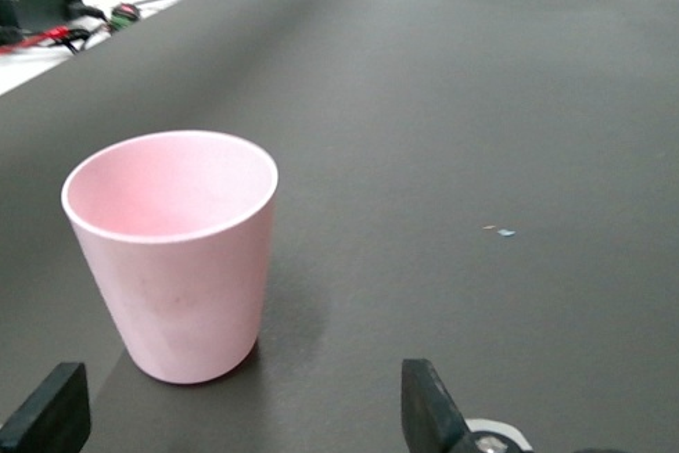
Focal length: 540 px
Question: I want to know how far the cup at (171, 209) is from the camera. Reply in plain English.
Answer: I'd say 9.3in.

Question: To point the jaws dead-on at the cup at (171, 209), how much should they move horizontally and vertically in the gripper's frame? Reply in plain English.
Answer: The gripper should go 1.5in to the left and 1.9in up.

